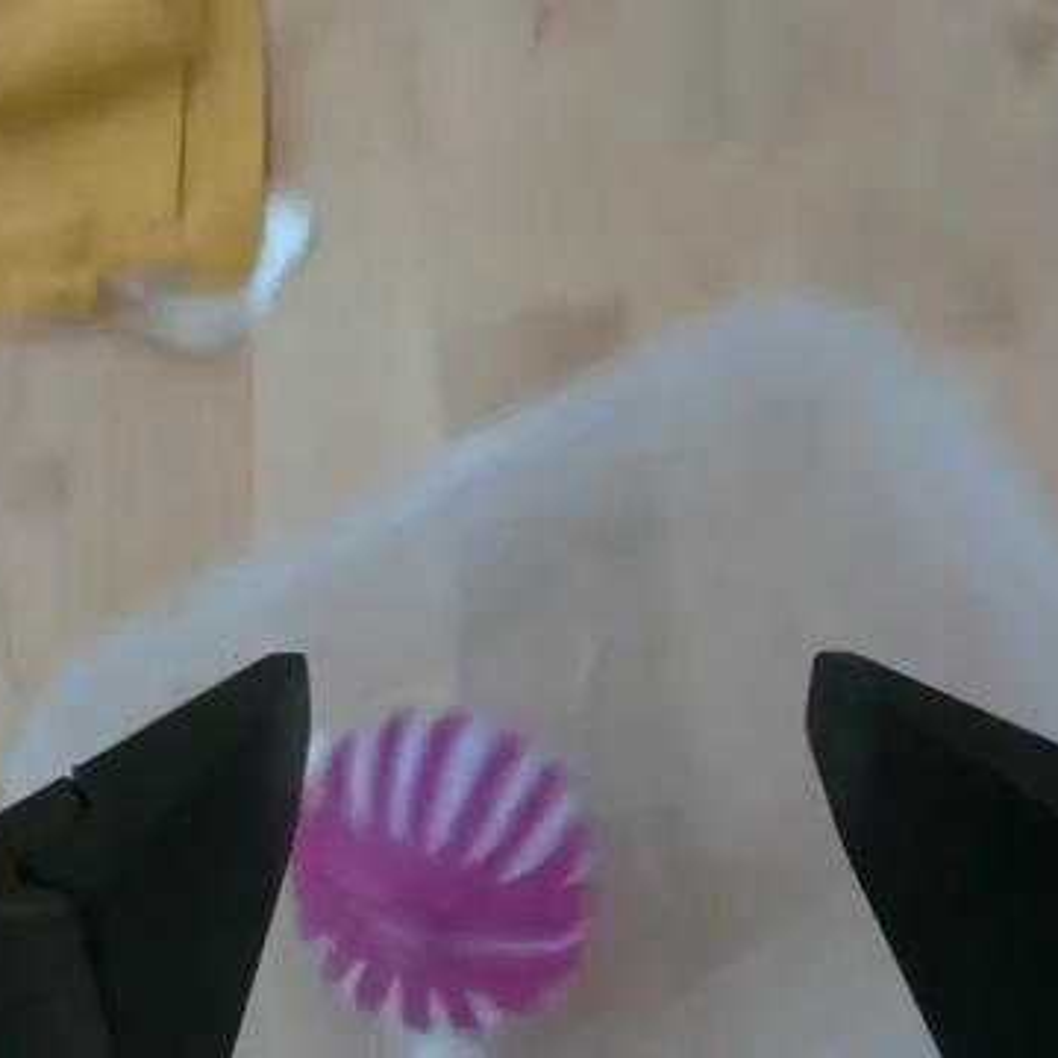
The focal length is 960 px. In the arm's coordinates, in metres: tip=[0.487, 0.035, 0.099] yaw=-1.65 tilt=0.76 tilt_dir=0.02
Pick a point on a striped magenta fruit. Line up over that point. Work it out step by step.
Striped magenta fruit: at (442, 865)
Spot straight below the gripper: (573, 785)
Gap right in the image ≈ -0.022 m
Gap up in the image ≈ -0.013 m
Image right, in the arm's axes = (cos(yaw), sin(yaw)) = (cos(-1.65), sin(-1.65)) = (-0.079, -0.997)
Image up, in the arm's axes = (-sin(yaw), cos(yaw)) = (0.997, -0.079)
Move = gap right × image right + gap up × image up = -0.022 × (-0.079, -0.997) + (-0.013) × (0.997, -0.079) = (-0.011, 0.023) m
Goal = tip + move = (0.487, 0.035) + (-0.011, 0.023) = (0.476, 0.058) m
Length of the move = √((-0.011)² + 0.023²) = 0.025 m
Lined up already (within 0.02 m)? 0.025 ≥ 0.02, so no
